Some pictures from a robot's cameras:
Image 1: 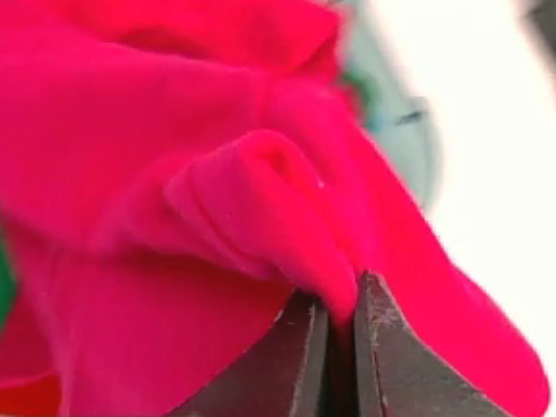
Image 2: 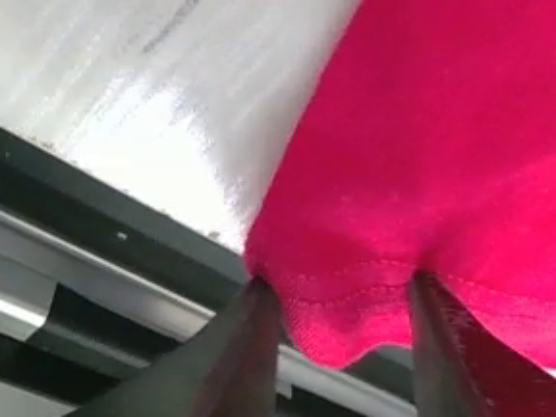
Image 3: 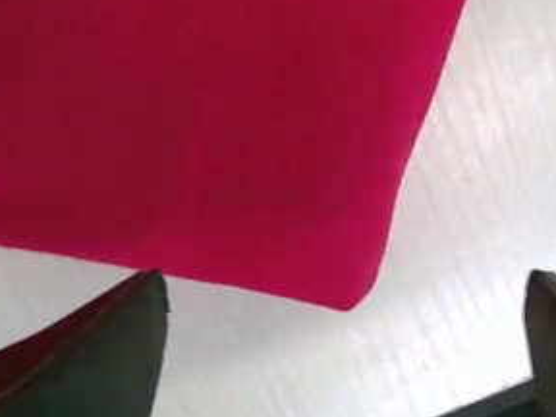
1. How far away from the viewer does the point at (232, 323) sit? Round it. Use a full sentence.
The point at (232, 323) sits 0.23 m from the camera.
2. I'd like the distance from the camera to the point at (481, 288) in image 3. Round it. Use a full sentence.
The estimated depth of the point at (481, 288) in image 3 from the camera is 0.23 m.
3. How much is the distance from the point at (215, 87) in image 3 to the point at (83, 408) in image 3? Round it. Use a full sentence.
The distance of the point at (215, 87) in image 3 from the point at (83, 408) in image 3 is about 0.11 m.
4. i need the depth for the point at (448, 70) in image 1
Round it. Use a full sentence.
In camera coordinates, the point at (448, 70) in image 1 has a depth of 0.59 m.
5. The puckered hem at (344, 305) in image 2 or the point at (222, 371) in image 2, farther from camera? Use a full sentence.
Of the puckered hem at (344, 305) in image 2 and the point at (222, 371) in image 2, the one with the larger depth is the puckered hem at (344, 305) in image 2.
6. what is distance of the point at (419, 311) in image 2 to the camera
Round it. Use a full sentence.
The range from the camera to the point at (419, 311) in image 2 is 0.12 m.
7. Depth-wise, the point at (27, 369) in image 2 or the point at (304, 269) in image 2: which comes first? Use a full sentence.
Out of the point at (27, 369) in image 2 and the point at (304, 269) in image 2, closest to the camera is the point at (304, 269) in image 2.
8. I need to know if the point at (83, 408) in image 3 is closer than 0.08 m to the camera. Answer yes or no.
No
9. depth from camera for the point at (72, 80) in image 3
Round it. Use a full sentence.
The z-distance from the camera to the point at (72, 80) in image 3 is 0.20 m.
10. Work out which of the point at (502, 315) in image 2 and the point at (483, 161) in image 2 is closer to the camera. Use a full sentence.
In the comparison between the point at (502, 315) in image 2 and the point at (483, 161) in image 2, the closer to the camera is the point at (483, 161) in image 2.
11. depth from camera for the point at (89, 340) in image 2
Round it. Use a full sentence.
The distance between the lens and the point at (89, 340) in image 2 is 0.16 m.
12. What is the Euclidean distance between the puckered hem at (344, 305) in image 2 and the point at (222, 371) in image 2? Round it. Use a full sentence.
The puckered hem at (344, 305) in image 2 and the point at (222, 371) in image 2 sit about 0.05 m from each other.
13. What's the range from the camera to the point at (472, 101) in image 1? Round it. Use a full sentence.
From the lens, the point at (472, 101) in image 1 is about 0.58 m away.
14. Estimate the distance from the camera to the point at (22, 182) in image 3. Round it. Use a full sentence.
Seen from the camera, the point at (22, 182) in image 3 lies at a depth of 0.20 m.
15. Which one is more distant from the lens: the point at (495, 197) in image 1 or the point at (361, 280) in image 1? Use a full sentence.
Between the point at (361, 280) in image 1 and the point at (495, 197) in image 1, the one that lies farther from the camera is the point at (495, 197) in image 1.
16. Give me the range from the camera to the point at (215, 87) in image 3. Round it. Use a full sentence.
The camera sees the point at (215, 87) in image 3 at a depth of 0.20 m.
